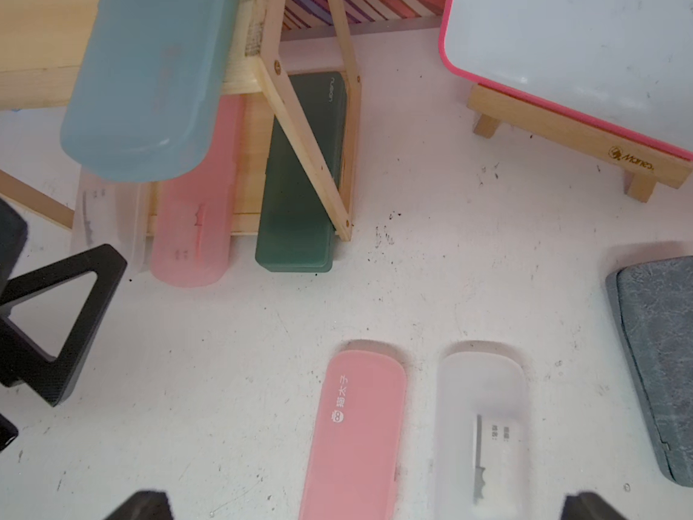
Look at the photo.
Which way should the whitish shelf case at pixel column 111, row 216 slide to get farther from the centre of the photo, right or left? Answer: left
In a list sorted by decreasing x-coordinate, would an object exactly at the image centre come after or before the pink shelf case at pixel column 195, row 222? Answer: before
